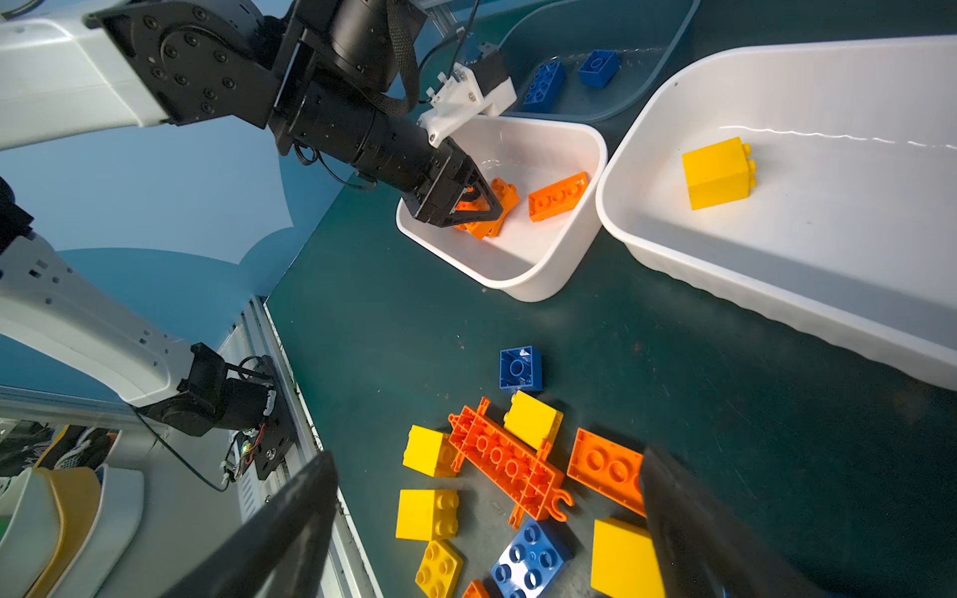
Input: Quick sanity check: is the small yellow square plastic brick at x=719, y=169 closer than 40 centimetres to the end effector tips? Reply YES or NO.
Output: YES.
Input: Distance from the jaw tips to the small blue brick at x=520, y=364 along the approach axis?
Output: Still 0.170 metres.
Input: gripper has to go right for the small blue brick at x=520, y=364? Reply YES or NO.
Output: YES.
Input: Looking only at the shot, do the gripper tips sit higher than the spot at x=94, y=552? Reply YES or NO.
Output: YES.
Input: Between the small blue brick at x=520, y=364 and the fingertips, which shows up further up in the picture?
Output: The small blue brick at x=520, y=364 is further up in the picture.
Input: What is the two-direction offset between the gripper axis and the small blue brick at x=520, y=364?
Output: It's 0.038 metres right and 0.111 metres down in the gripper's frame.
